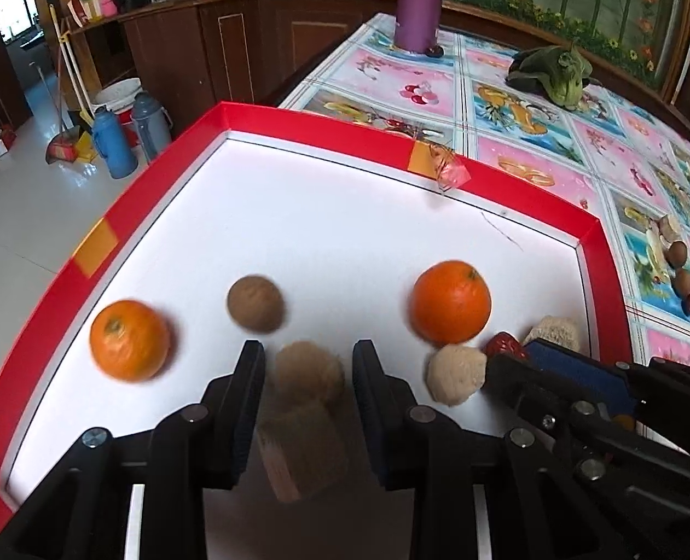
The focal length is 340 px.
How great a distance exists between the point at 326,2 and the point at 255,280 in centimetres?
124.2

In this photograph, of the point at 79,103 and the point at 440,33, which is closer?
the point at 440,33

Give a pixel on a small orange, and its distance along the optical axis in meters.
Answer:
[128, 338], 0.096 meters

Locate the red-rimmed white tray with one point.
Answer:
(35, 327)

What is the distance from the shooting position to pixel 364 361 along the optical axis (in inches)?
3.94

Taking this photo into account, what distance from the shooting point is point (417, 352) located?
0.435 ft

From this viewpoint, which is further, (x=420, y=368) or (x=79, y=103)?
(x=79, y=103)

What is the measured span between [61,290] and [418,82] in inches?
13.94

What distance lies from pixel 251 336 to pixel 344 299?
0.042 metres

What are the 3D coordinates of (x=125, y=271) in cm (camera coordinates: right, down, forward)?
(-10.4, -0.3, 13.6)

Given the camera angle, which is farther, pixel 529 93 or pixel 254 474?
pixel 529 93

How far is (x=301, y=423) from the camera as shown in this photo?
9.0cm

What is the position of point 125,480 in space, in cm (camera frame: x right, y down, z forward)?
(-5.0, 4.9, 5.7)

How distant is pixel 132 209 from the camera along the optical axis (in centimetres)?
13.5

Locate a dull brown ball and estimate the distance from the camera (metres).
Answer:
(254, 302), 0.118 metres

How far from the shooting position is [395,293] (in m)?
0.147

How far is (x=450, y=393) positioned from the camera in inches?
4.52

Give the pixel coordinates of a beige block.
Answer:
(302, 444)

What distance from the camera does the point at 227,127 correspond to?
0.190m

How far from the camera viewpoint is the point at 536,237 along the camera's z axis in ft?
0.599

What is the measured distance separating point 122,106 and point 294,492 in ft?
5.339
